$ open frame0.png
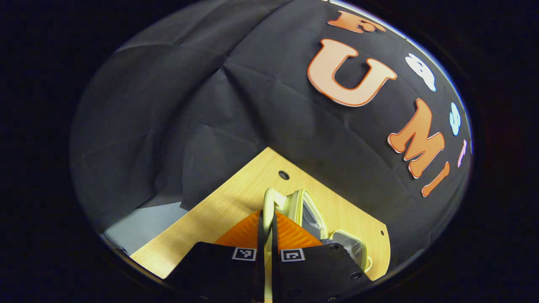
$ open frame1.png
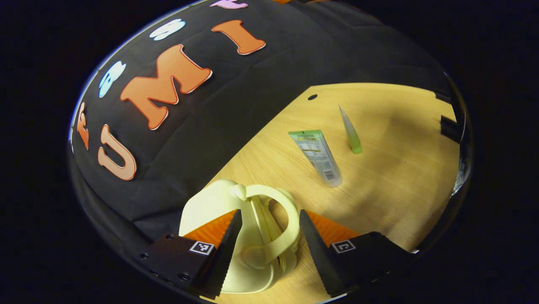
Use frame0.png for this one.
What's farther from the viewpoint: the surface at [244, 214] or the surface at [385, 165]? surface at [385, 165]
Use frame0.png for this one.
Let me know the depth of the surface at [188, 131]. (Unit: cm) 60.1
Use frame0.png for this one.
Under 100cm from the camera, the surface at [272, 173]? Yes
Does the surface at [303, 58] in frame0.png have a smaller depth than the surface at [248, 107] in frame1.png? Yes
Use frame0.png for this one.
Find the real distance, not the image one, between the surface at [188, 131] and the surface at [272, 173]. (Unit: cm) 49.0
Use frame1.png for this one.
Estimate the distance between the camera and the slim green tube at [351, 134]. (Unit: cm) 21.0
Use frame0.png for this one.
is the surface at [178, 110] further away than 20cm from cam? Yes
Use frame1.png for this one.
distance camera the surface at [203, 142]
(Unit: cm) 60.4
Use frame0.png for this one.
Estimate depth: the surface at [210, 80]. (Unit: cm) 48.9
